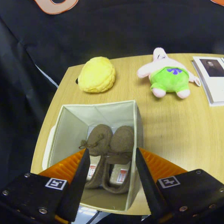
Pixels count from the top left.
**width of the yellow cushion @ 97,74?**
About 14.3 cm across.

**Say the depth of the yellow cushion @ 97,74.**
44.5 cm or so.

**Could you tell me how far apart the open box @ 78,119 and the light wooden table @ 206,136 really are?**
It comes to 40.9 cm.

